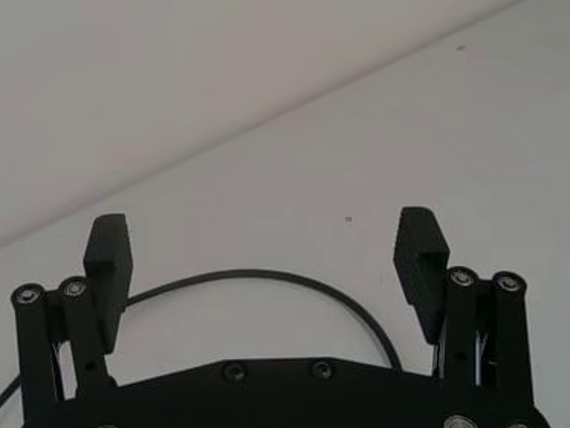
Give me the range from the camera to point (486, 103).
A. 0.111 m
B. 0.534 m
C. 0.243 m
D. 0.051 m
B.
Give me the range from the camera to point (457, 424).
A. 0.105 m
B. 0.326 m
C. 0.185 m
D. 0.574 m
A.
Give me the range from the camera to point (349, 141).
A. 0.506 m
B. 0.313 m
A.
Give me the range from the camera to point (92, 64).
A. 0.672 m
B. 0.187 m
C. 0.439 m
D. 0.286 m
C.
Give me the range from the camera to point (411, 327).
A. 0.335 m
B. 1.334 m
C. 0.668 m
A.
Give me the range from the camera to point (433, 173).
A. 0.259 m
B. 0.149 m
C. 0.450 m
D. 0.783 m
C.
